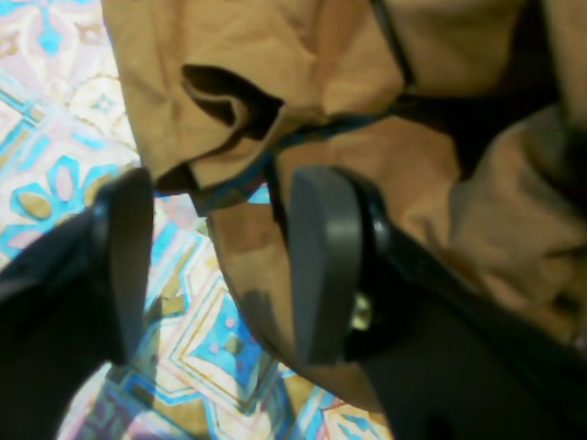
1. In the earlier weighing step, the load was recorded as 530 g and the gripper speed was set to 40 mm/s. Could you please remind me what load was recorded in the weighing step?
It was 530 g.
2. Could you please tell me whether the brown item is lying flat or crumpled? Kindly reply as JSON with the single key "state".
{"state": "crumpled"}
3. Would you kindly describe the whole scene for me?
A brown item with folds and dark edging lies on a surface with a colourful pattern of blue, white, pink and yellow shapes. Two dark, blurry gripper fingers reach into the view from the lower part of the photo.
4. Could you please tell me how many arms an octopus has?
An octopus has eight arms.
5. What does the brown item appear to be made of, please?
It appears to be fabric.
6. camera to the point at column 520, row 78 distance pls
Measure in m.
The camera is 0.228m from the point at column 520, row 78.
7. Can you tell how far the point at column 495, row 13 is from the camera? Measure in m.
It's about 0.215m away.
